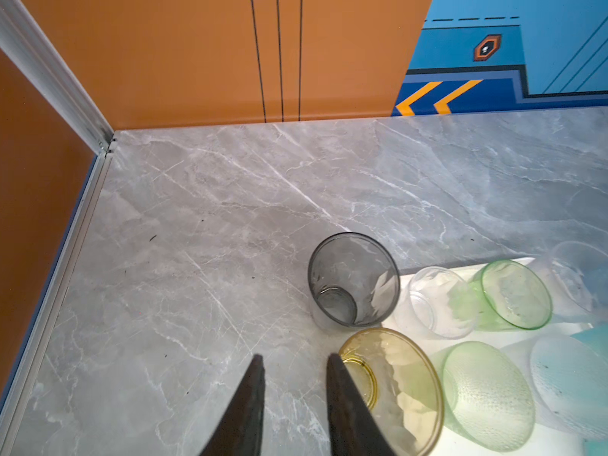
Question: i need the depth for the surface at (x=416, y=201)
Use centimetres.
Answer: Close to 44.3 centimetres.

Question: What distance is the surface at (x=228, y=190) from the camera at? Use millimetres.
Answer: It's 441 millimetres away.

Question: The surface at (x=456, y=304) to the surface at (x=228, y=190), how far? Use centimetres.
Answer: I'd say 36.8 centimetres.

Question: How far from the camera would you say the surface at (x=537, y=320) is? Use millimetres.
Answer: Looks like 280 millimetres.

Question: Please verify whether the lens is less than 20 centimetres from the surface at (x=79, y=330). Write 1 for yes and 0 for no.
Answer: 0

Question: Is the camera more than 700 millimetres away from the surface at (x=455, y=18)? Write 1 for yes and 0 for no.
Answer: 0

